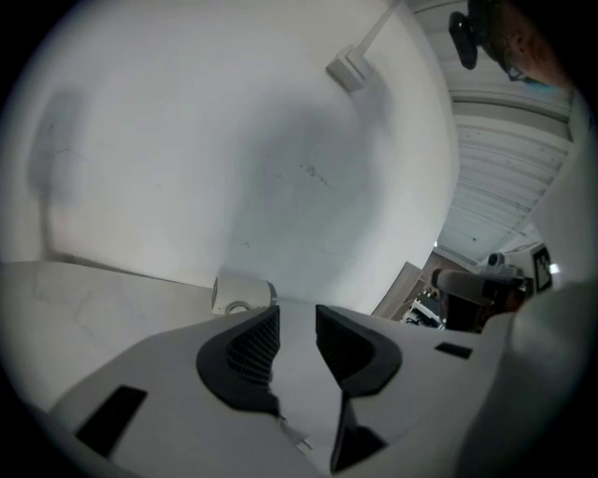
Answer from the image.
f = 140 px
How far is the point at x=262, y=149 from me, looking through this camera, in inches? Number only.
8.4
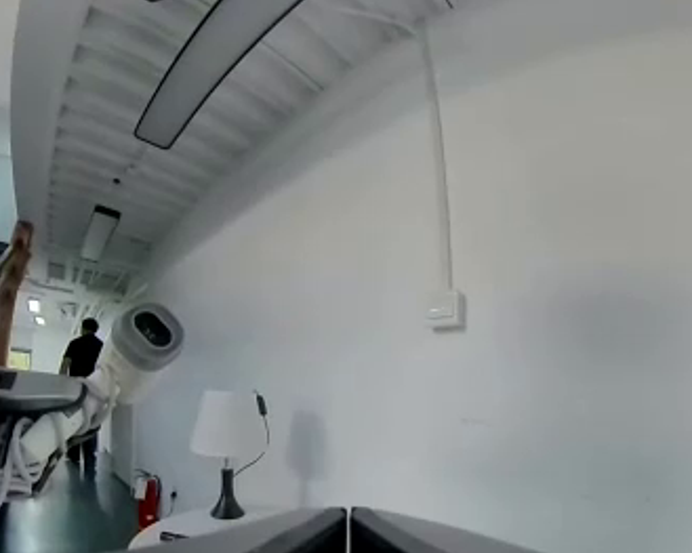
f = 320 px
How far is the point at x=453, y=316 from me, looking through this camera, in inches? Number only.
27.9
